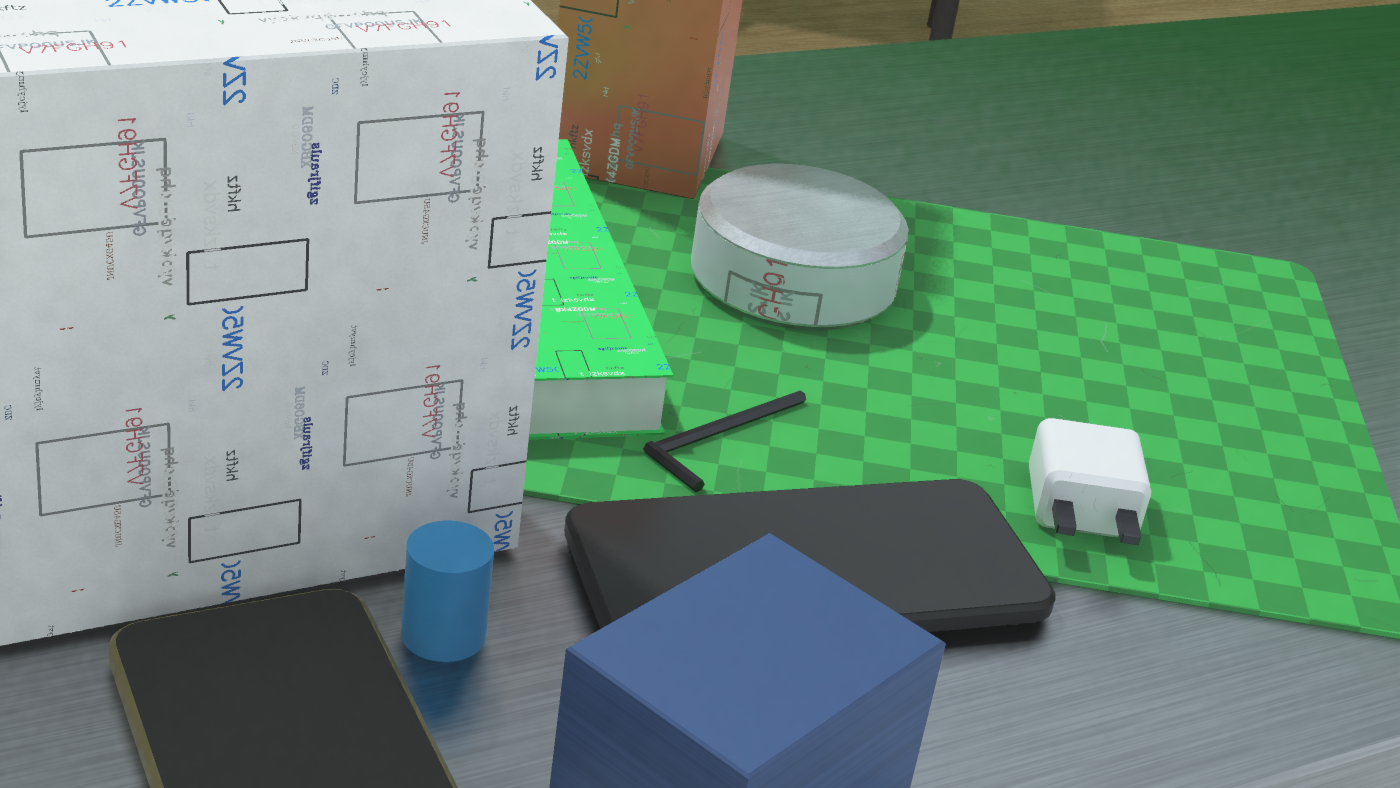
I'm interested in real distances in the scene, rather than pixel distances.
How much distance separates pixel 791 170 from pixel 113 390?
14.12 inches

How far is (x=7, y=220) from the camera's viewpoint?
50.8cm

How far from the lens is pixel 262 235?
1.783 ft

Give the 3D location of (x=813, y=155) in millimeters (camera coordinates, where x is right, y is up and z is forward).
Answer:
(53, 111, 937)

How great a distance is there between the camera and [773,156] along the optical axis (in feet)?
3.052

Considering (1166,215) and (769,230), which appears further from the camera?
(1166,215)

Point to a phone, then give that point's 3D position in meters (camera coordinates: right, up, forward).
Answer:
(849,530), at (0.049, -0.045, 0.665)

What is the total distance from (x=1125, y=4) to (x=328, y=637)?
274.9 cm

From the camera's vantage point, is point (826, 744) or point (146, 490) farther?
point (146, 490)

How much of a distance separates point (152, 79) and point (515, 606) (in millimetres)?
204

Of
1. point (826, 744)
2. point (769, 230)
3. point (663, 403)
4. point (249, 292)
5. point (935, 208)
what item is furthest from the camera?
point (935, 208)

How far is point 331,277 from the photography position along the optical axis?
0.560 metres

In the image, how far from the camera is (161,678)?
0.564 m

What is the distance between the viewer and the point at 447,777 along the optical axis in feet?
1.788

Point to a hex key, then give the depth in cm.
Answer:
[711, 430], 71.5 cm

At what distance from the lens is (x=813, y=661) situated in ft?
1.730

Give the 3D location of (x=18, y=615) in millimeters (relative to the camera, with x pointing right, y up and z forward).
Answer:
(-194, -63, 572)

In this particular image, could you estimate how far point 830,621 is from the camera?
21.37 inches

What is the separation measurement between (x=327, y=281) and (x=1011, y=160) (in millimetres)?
480
